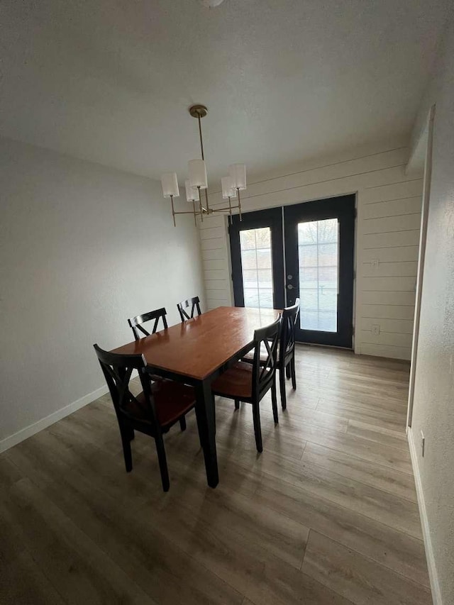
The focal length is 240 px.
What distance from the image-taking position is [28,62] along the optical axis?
131cm

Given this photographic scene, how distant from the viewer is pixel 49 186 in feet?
7.41

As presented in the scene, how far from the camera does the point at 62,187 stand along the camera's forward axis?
7.72 ft

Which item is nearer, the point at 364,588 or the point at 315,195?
the point at 364,588

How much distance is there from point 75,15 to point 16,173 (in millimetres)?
1481

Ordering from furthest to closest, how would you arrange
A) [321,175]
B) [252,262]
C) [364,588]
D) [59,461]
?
[252,262], [321,175], [59,461], [364,588]

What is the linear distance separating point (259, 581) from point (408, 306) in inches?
114

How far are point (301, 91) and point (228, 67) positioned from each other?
0.60 metres

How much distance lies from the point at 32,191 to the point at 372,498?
3.49 metres

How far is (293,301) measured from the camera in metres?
3.60

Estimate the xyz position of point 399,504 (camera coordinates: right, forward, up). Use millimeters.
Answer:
(984, 1350, -1157)

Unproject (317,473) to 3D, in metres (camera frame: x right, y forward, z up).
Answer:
(0.60, 1.57, -1.14)

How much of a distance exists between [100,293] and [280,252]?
8.23 feet

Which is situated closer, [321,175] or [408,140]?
[408,140]

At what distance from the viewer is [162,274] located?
350cm

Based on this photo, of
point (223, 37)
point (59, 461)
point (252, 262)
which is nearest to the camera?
point (223, 37)

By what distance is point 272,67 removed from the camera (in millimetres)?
1464

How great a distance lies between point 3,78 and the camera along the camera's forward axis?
1398mm

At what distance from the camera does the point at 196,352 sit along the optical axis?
5.59 feet

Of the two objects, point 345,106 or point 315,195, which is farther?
point 315,195

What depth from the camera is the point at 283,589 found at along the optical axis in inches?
41.4

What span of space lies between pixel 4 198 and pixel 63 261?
25.4 inches

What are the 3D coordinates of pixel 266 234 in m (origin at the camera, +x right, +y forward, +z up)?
(0.61, 3.63, 1.05)
